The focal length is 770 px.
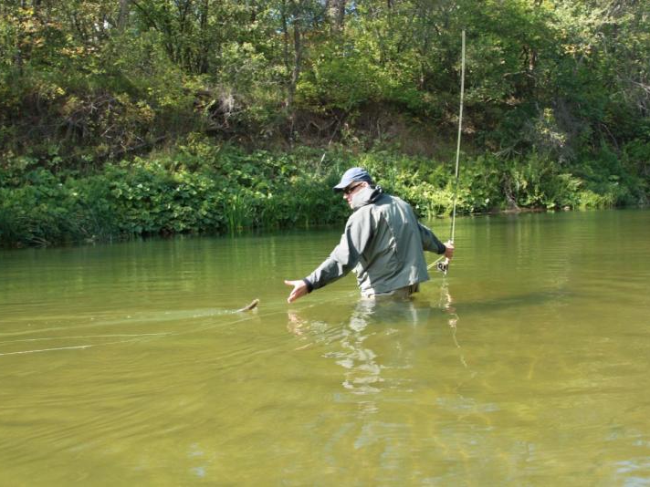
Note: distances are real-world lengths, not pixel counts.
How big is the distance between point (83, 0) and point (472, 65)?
13.0 m

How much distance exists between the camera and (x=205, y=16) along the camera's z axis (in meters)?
24.5

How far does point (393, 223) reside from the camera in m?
6.63

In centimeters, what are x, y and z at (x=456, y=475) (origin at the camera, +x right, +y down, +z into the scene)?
(50, 88, 292)

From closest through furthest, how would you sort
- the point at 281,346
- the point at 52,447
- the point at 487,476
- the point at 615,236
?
the point at 487,476 → the point at 52,447 → the point at 281,346 → the point at 615,236

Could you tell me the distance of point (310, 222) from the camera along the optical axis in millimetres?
22328

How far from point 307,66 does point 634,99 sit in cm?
1363

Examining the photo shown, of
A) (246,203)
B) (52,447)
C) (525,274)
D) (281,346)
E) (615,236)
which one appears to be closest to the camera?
(52,447)

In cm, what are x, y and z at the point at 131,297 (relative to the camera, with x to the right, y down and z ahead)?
(-212, 59, 839)

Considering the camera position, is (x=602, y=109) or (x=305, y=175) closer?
(x=305, y=175)

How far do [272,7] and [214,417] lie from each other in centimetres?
2267

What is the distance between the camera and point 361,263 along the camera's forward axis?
6.96m

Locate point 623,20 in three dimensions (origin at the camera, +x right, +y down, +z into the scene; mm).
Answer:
(10881, -8148, 28078)

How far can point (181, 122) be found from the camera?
2423 centimetres

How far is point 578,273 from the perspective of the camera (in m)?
9.05

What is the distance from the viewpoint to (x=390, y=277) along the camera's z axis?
6.90 m

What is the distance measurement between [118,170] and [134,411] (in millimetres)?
17561

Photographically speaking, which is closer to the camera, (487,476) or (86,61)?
(487,476)

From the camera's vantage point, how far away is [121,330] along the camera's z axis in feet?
21.0

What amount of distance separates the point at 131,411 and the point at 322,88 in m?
25.2

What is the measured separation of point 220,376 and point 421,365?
1.22 meters

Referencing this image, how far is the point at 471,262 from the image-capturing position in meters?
10.8
